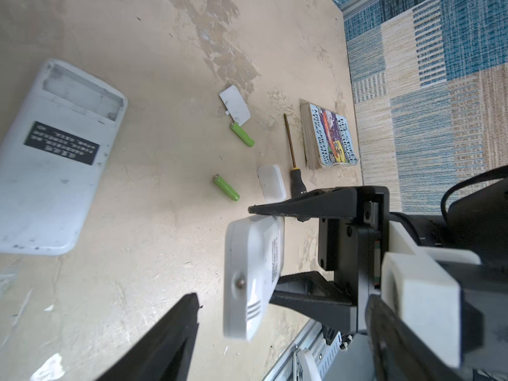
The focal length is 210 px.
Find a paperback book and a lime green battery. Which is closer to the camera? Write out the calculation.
Paperback book: pixel (331, 135), depth ≈ 49.5 cm
Lime green battery: pixel (242, 134), depth ≈ 30.7 cm
Depths: 30.7 < 49.5
Answer: lime green battery
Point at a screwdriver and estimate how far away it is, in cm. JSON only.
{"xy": [293, 158], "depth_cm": 40.4}
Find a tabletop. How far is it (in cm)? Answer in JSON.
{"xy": [137, 231], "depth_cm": 20.6}
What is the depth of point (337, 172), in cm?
56.5
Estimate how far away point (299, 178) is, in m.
0.395
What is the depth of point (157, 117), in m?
0.228
